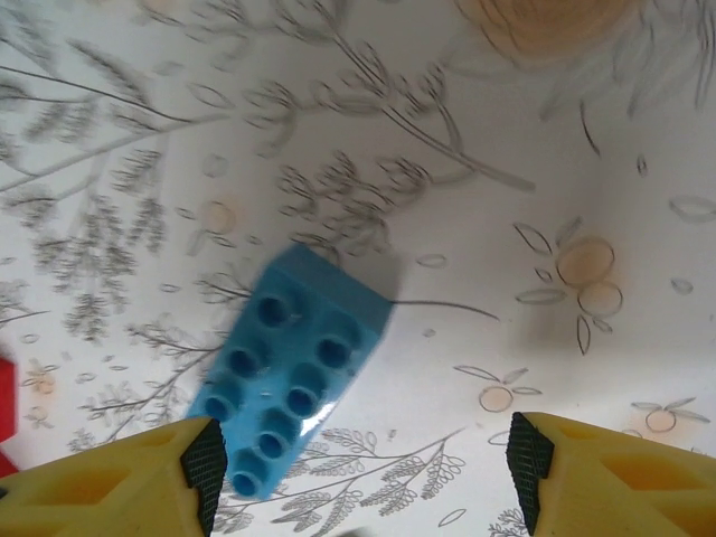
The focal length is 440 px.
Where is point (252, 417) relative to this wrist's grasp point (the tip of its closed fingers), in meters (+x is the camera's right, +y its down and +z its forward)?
(-0.029, 0.002, 0.018)

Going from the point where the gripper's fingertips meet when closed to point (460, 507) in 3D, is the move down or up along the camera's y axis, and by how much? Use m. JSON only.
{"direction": "down", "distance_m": 0.036}

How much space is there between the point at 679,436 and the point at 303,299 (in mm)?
100

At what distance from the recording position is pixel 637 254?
0.324ft

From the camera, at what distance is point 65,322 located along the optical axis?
14.1 cm

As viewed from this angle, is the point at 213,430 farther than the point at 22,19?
No

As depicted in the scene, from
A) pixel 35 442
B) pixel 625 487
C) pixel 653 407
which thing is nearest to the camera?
pixel 625 487

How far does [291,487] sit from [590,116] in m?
0.135

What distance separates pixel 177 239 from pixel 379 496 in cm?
9.8

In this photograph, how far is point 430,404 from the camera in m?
0.121

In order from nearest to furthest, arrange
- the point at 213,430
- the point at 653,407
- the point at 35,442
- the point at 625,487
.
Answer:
the point at 625,487 < the point at 213,430 < the point at 653,407 < the point at 35,442

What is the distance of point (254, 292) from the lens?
102 millimetres

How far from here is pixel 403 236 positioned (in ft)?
0.358

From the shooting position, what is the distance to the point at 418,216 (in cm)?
10.7

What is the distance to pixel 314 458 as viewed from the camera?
0.444 feet

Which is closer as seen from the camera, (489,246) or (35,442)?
(489,246)

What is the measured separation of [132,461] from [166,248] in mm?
69

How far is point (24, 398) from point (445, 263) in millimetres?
158

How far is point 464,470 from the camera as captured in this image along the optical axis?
125mm

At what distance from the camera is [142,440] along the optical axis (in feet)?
0.255

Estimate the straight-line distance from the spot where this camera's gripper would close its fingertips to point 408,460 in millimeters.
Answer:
43

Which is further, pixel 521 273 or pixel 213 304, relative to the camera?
pixel 213 304

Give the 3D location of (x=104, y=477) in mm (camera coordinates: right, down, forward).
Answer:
(-42, 34, 70)

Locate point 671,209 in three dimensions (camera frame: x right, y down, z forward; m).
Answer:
(0.068, -0.013, 0.095)

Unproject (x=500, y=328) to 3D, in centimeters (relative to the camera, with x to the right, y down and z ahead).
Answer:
(3.5, 1.5, 11.1)

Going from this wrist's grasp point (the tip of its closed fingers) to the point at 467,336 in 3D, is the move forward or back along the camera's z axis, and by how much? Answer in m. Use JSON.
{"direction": "forward", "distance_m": 0.020}
